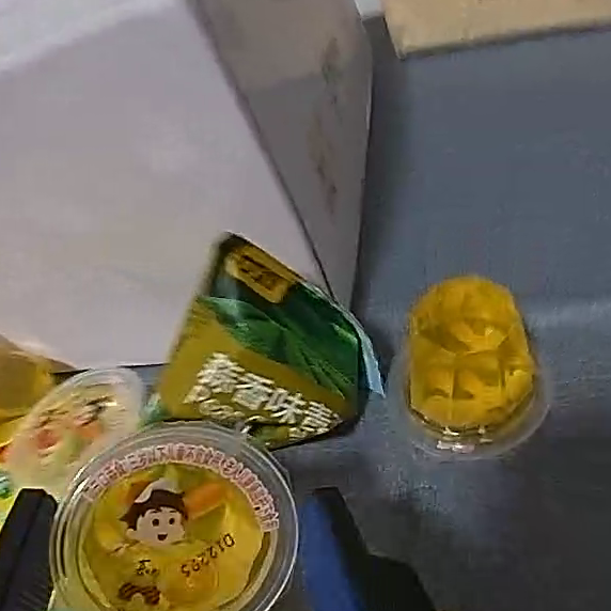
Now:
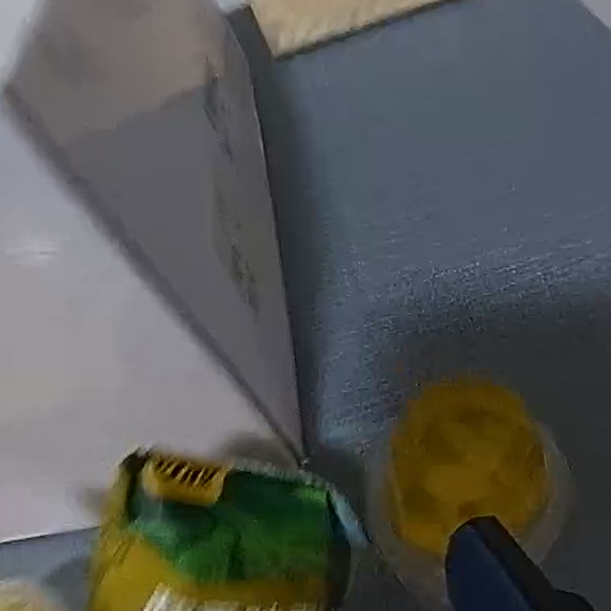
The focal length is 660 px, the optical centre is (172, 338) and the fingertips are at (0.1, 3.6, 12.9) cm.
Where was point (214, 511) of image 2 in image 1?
[273, 308]
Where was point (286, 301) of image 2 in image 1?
[362, 230]
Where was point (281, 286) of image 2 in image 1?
[358, 215]
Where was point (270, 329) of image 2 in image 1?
[342, 233]
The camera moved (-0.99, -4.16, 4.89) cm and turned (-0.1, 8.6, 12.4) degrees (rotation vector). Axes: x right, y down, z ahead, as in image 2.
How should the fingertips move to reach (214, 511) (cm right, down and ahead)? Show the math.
Same point in image 1: (273, 308)
Lens distortion: small
Without the rotation = (273, 308) rotated by (0.1, -8.6, -12.4) degrees = (165, 297)
Shift in y = 297 - 511 = -214 px
Pixels from centre = 297 - 338 = -41 px
Depth = (focal length * move down - pixels from centre * move ahead) / shift = (660 * (-4.16) - (-41) * 4.89) / (-214) = (-2745.6 - (-200.49)) / (-214) = -2545.11 / (-214) = 11.9 cm
Right of the camera = (x - centre x) * depth / focal length = (214 - 172) * 11.9 / 660 = 0.8 cm
Down from the camera = (y - centre y) * depth / focal length = (511 - 338) * 11.9 / 660 = 3.1 cm
Offset = (right, down, depth) - fingertips = (0.8, 3.1, 11.9) - (0.1, 3.6, 12.9) = (0.7, -0.5, -1.0) cm
If I closed now, would that point be between the fingertips? yes
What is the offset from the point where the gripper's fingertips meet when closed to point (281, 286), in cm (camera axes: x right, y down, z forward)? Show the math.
Same point in image 1: (358, 215)
Lens distortion: too large to triangulate
Depth by eye: about 19.2 cm
Right of the camera = (x - centre x) * depth / focal length = (281 - 172) * 19.2 / 660 = 3.2 cm
Down from the camera = (y - centre y) * depth / focal length = (286 - 338) * 19.2 / 660 = -1.5 cm
Offset = (right, down, depth) - fingertips = (3.2, -1.5, 19.2) - (0.1, 3.6, 12.9) = (3.1, -5.1, 6.3) cm
If I closed now, would that point be between the fingertips? no
